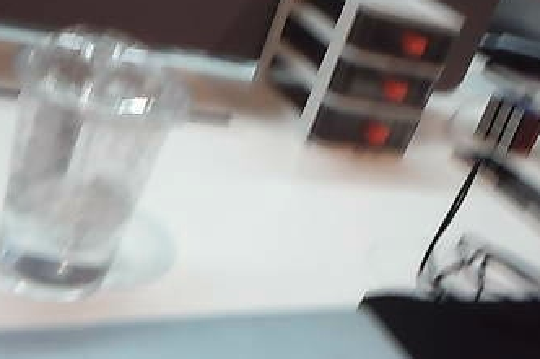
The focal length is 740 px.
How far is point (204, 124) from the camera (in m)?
0.707
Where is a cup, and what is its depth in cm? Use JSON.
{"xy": [100, 108], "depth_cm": 35.9}
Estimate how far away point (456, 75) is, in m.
1.014
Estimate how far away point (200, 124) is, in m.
0.703
